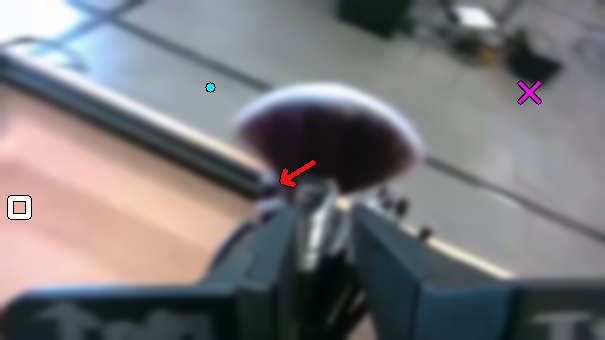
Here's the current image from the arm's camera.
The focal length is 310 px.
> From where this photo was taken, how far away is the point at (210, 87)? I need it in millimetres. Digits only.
1556
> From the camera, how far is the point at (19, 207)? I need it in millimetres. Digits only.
215
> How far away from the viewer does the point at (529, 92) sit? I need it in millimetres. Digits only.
2390
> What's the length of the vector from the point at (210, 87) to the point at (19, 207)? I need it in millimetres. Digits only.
1433
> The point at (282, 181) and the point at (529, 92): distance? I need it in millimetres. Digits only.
2947
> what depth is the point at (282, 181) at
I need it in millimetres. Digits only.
134
